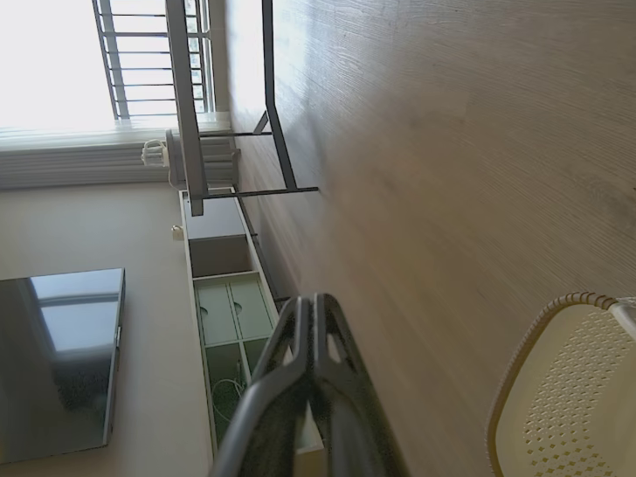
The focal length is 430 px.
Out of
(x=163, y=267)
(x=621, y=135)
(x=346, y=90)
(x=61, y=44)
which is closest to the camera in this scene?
(x=621, y=135)

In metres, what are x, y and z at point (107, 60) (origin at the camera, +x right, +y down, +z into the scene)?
(-1.580, -1.335, 3.193)

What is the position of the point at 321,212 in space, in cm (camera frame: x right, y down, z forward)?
(1.2, -9.6, 161.9)

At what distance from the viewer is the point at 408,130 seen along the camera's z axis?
953 mm

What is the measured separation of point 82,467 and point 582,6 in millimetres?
1944

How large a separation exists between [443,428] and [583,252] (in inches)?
21.43

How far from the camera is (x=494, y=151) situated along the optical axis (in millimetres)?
693

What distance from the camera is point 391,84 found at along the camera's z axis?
3.294 ft

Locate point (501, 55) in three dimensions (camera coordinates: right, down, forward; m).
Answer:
(0.276, -0.275, 0.652)

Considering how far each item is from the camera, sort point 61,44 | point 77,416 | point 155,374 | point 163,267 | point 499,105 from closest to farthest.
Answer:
point 499,105 → point 77,416 → point 155,374 → point 163,267 → point 61,44

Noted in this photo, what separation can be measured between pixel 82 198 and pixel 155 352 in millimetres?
1704

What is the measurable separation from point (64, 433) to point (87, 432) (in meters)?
0.086

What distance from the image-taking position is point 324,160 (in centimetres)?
152.1

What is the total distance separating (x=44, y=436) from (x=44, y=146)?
2.406 meters

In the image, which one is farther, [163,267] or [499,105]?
[163,267]

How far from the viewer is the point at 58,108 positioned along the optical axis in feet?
10.710

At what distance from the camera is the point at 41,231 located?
2.784m

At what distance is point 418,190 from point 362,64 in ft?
1.375

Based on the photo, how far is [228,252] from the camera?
2.309 metres

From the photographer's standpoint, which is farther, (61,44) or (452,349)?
(61,44)

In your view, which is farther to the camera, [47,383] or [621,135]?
[47,383]

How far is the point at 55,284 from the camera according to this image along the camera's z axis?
226.6 cm

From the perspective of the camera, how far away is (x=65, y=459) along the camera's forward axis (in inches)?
62.31
